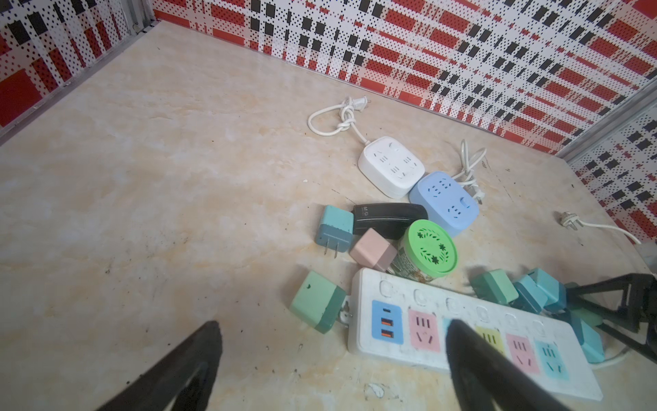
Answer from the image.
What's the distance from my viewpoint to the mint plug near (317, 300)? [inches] 9.0 inches
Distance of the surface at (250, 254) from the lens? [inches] 10.2 inches
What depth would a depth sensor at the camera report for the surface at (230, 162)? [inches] 12.7 inches
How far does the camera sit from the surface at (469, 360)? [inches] 3.1 inches
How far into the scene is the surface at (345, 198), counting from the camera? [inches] 13.7 inches
